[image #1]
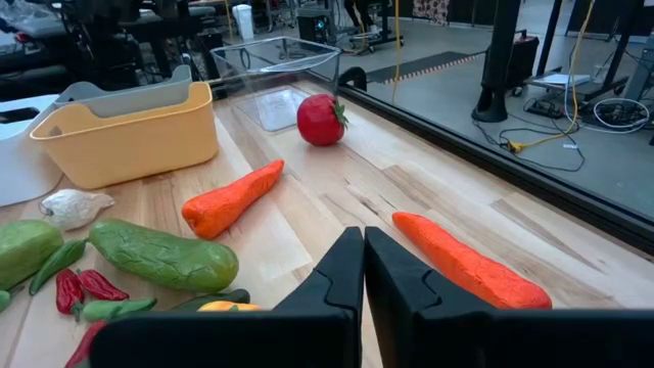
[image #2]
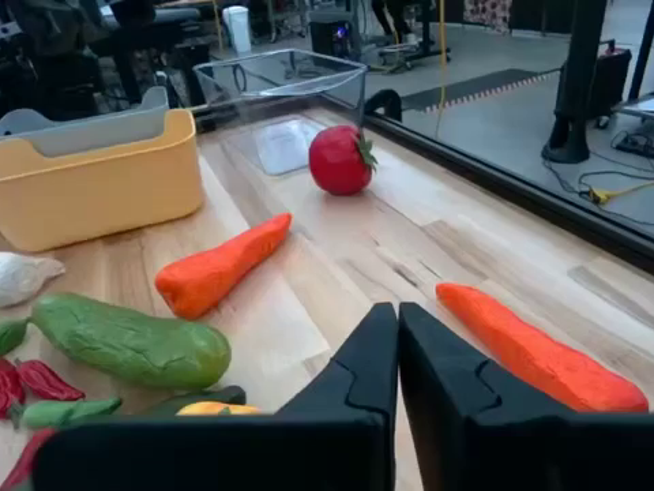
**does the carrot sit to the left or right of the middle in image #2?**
Left.

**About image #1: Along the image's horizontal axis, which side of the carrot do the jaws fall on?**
Right.

